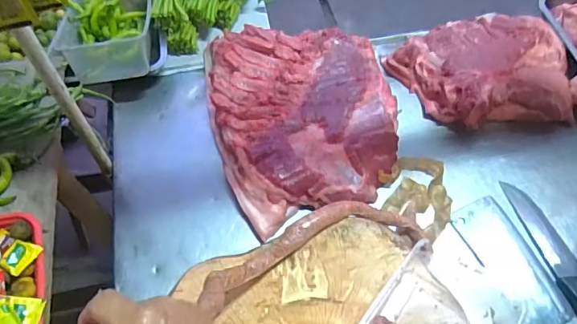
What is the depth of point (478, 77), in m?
0.840
